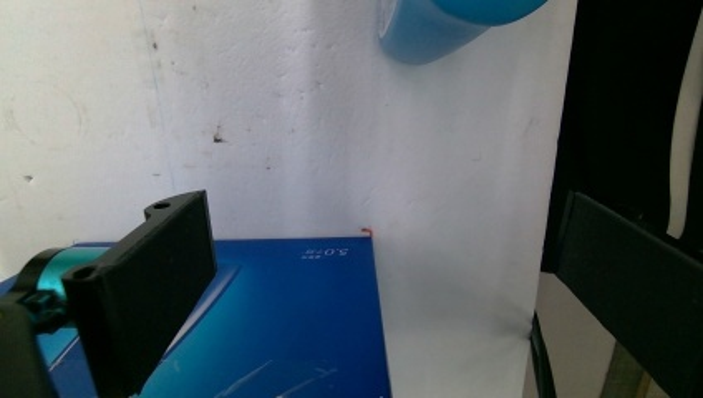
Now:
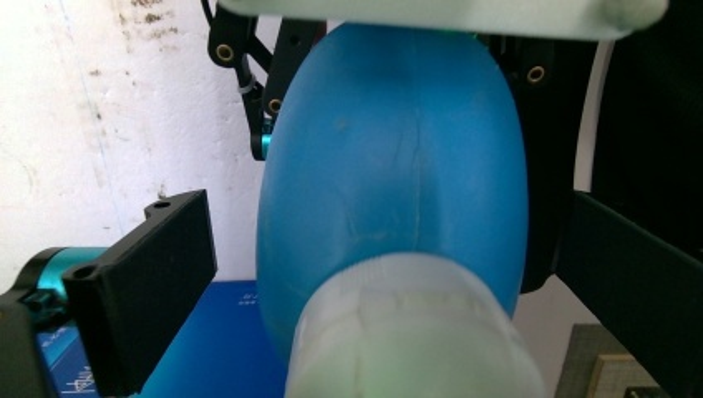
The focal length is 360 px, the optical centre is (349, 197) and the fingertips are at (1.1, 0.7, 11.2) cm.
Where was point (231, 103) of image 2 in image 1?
[299, 31]
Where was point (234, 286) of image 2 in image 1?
[293, 242]
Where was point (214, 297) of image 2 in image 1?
[272, 252]
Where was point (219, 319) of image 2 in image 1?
[278, 272]
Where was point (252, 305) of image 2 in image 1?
[317, 260]
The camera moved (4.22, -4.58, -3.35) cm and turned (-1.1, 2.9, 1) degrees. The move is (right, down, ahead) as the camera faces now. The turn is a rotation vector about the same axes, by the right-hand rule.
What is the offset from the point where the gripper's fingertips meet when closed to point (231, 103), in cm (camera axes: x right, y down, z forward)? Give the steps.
In image 1: (299, 31)
Lens distortion: small
With the camera's turn undone = (299, 31) rotated by (1.1, -2.9, -1) degrees = (277, 22)
Parallax in y = 22 - 103 = -81 px
Pixels from centre = 22 - 197 = -175 px
Depth = (focal length × move down - pixels from centre × move ahead) / parallax = (360 × (-4.58) - (-175) × (-3.35)) / (-81) = (-1648.8 - 586.25) / (-81) = -2235.05 / (-81) = 27.6 cm
Right of the camera = (x - centre x) × depth / focal length = (231 - 349) × 27.6 / 360 = -9.0 cm
Down from the camera = (y - centre y) × depth / focal length = (103 - 197) × 27.6 / 360 = -7.2 cm
Offset = (right, down, depth) - fingertips = (-9.0, -7.2, 27.6) - (1.1, 0.7, 11.2) = (-10.1, -7.9, 16.4) cm
Between the fingers? no
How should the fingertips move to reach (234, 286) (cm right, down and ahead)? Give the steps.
In image 1: (293, 242)
Lens distortion: small
With the camera's turn undone = (293, 242) rotated by (1.1, -2.9, -1) degrees = (275, 237)
Parallax in y = 237 - 286 = -49 px
Pixels from centre = 237 - 197 = 40 px
Depth = (focal length × move down - pixels from centre × move ahead) / parallax = (360 × (-4.58) - 40 × (-3.35)) / (-49) = (-1648.8 - (-134)) / (-49) = -1514.8 / (-49) = 30.9 cm
Right of the camera = (x - centre x) × depth / focal length = (234 - 349) × 30.9 / 360 = -9.9 cm
Down from the camera = (y - centre y) × depth / focal length = (286 - 197) × 30.9 / 360 = 7.6 cm
Offset = (right, down, depth) - fingertips = (-9.9, 7.6, 30.9) - (1.1, 0.7, 11.2) = (-11.0, 6.9, 19.7) cm
Between the fingers? no
